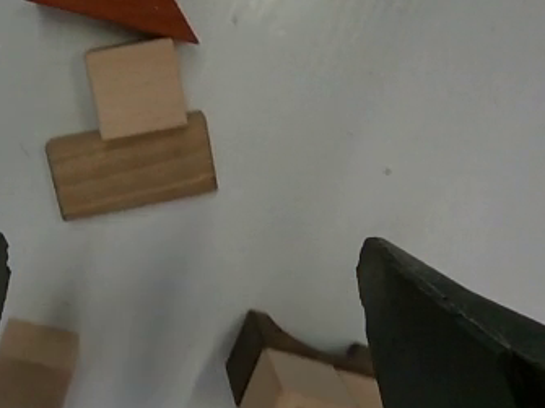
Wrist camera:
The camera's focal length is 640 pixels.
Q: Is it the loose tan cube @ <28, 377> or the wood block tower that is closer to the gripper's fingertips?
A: The wood block tower
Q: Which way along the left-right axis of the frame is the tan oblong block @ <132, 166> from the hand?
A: Left
